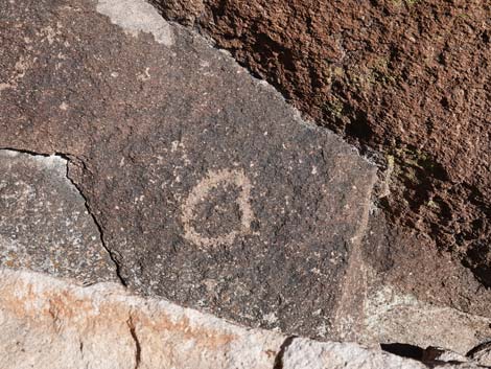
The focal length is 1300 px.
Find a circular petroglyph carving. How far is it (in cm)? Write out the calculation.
Location: (215, 203)
Endpoints: (193, 243), (241, 170)
Size in the image = √((241 - 193)² + (243 - 170)²) = 87 px
Real size ≈ 15.0 cm
Depth = focal length × real size / size in the image = 1300 × 15.0 / 87 = 224.1 cm
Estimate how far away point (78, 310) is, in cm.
201.9
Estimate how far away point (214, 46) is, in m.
2.238
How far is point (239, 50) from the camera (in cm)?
223.1
